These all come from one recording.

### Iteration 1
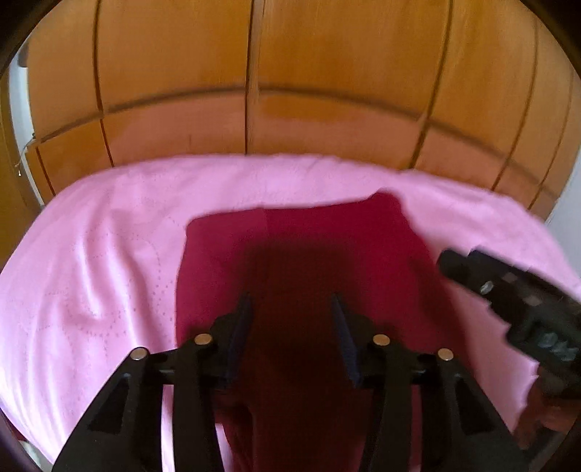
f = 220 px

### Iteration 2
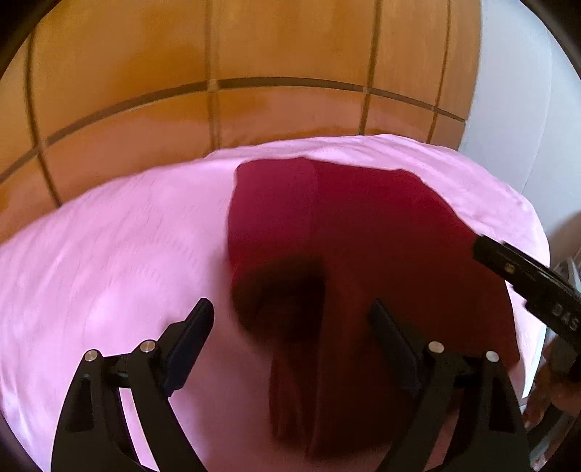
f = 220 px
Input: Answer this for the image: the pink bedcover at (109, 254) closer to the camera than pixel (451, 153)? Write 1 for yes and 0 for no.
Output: 1
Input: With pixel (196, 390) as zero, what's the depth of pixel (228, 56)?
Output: Pixel (228, 56) is farther by 0.151 m.
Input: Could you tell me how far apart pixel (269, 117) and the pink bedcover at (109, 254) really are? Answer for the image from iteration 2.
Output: Roughly 0.366 m.
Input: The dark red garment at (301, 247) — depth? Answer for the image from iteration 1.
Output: I'd say 0.218 m.
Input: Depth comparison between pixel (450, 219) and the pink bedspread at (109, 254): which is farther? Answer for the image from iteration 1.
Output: Farther: pixel (450, 219)
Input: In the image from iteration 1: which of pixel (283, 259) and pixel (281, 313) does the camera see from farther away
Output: Pixel (283, 259) is further away.
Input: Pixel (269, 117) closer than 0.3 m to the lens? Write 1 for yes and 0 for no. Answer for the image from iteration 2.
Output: 0
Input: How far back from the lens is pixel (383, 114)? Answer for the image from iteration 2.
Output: About 0.472 m from the camera.
